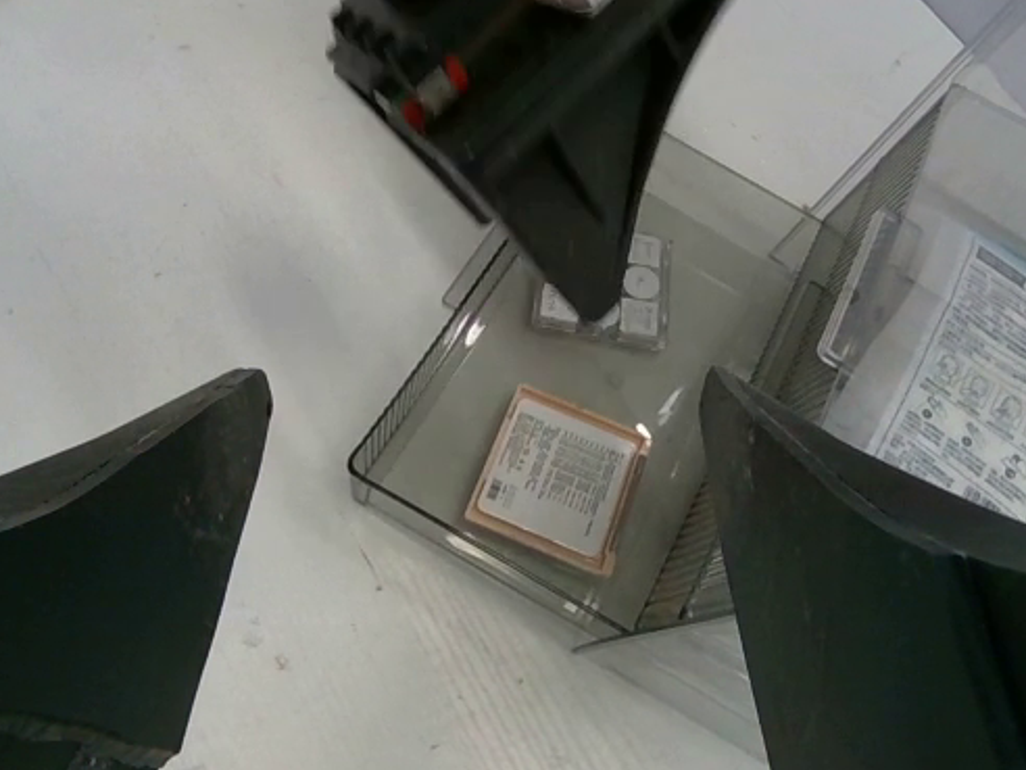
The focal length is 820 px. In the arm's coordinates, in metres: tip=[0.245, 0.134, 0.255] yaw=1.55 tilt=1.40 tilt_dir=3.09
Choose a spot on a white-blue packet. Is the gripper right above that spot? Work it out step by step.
White-blue packet: at (987, 374)
Spot straight below the gripper: (385, 599)
Gap right in the picture: about 0.188 m
Gap up in the picture: about 0.057 m
Picture right, in the arm's axes = (cos(yaw), sin(yaw)) = (cos(1.55), sin(1.55)) = (0.021, 1.000)
Picture up, in the arm's axes = (-sin(yaw), cos(yaw)) = (-1.000, 0.021)
Move = gap right * picture right + gap up * picture up = 0.188 * (0.021, 1.000) + 0.057 * (-1.000, 0.021) = (-0.053, 0.189) m
Target = tip + move = (0.245, 0.134) + (-0.053, 0.189) = (0.192, 0.323) m
Distance to move = sqrt((-0.053)^2 + 0.189^2) = 0.196 m
Lined up (within 0.02 m)? 0.196 >= 0.02, so no
